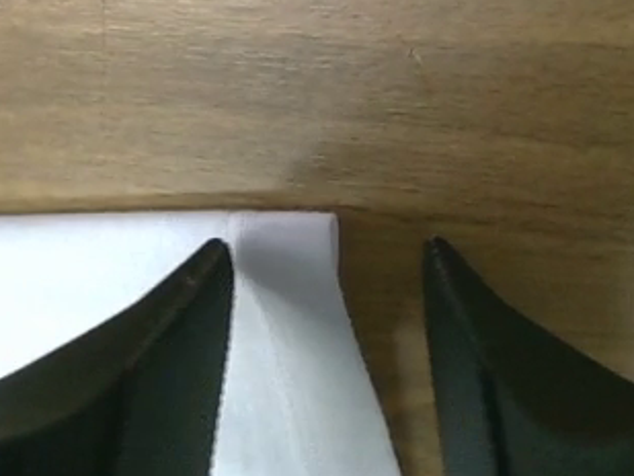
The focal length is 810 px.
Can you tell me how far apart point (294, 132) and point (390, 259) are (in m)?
0.031

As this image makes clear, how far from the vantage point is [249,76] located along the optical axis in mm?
152

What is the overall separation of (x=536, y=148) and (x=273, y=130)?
5.0cm

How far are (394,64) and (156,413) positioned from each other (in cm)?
7.7

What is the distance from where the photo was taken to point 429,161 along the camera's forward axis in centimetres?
14.6

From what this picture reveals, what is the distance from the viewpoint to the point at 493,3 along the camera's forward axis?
132mm

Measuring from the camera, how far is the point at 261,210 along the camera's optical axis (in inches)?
6.37

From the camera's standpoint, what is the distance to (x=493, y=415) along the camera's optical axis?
0.077 m

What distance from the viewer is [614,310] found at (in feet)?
0.474

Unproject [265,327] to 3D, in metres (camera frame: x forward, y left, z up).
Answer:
(0.171, 0.010, -0.018)

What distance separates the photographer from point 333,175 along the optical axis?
0.154 metres

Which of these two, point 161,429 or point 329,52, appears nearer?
point 161,429

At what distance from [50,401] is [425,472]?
10.5cm

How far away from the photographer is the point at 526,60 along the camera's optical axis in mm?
134

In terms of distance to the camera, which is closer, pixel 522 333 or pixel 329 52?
pixel 522 333

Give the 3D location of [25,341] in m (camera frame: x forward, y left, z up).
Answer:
(0.195, 0.068, -0.024)

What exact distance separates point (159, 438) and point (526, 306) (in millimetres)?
79

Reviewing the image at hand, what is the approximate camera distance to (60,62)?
6.52 inches

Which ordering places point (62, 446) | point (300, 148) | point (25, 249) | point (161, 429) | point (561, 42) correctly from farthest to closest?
point (25, 249), point (300, 148), point (561, 42), point (161, 429), point (62, 446)

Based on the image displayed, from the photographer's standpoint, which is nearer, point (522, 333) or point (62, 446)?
point (62, 446)

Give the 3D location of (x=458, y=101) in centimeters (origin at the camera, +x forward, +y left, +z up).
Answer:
(14.1, -2.5, 2.4)

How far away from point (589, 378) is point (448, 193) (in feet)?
0.218

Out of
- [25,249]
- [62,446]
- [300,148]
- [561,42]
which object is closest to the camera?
[62,446]
